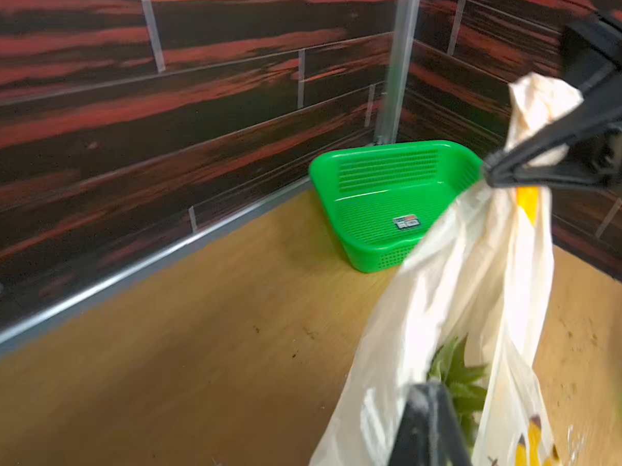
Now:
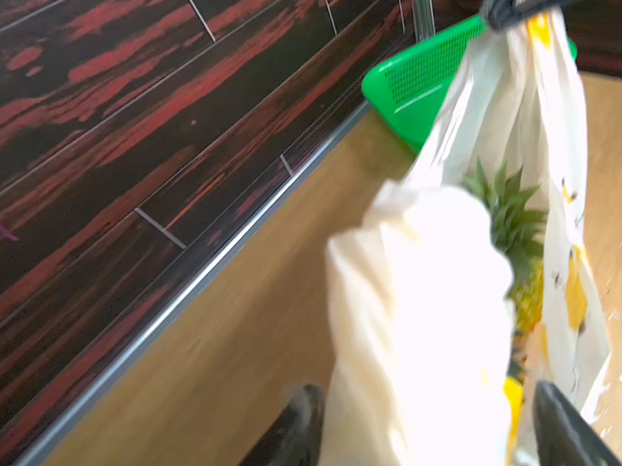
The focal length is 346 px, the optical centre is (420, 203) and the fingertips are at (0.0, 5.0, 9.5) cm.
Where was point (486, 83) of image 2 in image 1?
[470, 238]
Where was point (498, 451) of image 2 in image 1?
out of view
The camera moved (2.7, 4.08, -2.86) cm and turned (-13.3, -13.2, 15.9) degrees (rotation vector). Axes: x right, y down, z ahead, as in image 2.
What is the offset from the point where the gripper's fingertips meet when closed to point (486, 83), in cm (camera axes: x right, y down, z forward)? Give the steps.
Match in image 1: (470, 238)
Lens distortion: small, but non-square pixels can throw off triangulation
Depth by eye ~ 22.3 cm
Right of the camera ~ 4.2 cm
Down from the camera ~ -7.2 cm
From the fingertips = (right, down, depth) - fingertips = (4.2, -7.2, 22.3) - (0.0, 5.0, 9.5) = (4.2, -12.2, 12.8) cm
Would the fingertips close on that exact spot? no
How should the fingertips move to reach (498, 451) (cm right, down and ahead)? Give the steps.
Match in image 1: out of view, so can't triangulate
Depth by eye ~ 9.0 cm
Right of the camera ~ 2.0 cm
Down from the camera ~ 6.0 cm
From the fingertips = (right, down, depth) - fingertips = (2.0, 6.0, 9.0) - (0.0, 5.0, 9.5) = (2.0, 1.0, -0.5) cm
Would the fingertips close on that exact spot? yes
